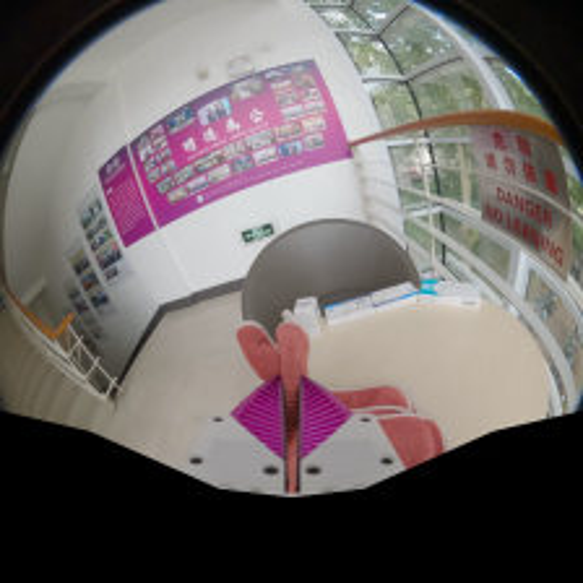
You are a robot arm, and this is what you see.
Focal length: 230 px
Looking at this photo, what's the depth of the spot at column 118, row 258? Give it in cm. A rough figure will do. Format: JSON

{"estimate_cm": 242}

Distance of the spot at column 469, row 274 from camera < 120 centimeters? Format: JSON

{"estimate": false}

Identify whichever of the spot at column 422, row 350 and the spot at column 227, row 219 lies farther from the camera. Format: JSON

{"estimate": "spot at column 227, row 219"}

The spot at column 136, row 300 vs the spot at column 295, row 222: is the first one farther from the camera? Format: JSON

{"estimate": true}

Tell me the distance between the spot at column 136, row 300 and the spot at column 227, row 219. Give it in cm. A rough figure will do. Format: JSON

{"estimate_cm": 190}

The spot at column 303, row 204 — depth? Give it in cm. A rough figure will do. Format: JSON

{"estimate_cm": 213}

